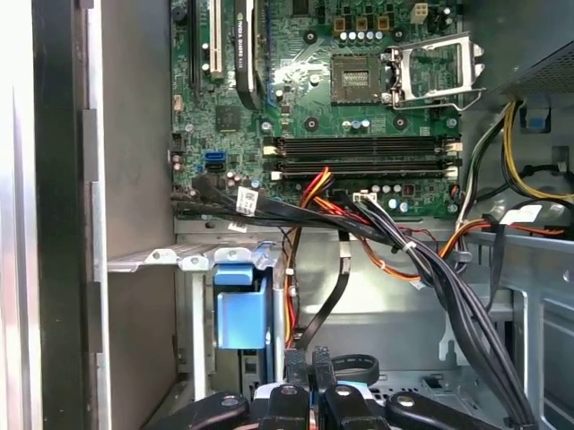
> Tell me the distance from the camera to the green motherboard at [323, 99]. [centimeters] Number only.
30.2
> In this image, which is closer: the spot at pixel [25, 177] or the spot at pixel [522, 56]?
spot at pixel [522, 56]
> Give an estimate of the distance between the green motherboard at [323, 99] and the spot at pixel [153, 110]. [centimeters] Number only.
13.8
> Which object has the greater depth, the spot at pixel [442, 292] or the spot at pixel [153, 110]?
spot at pixel [153, 110]
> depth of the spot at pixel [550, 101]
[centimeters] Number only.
28.7
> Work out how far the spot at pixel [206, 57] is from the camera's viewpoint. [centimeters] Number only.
30.1
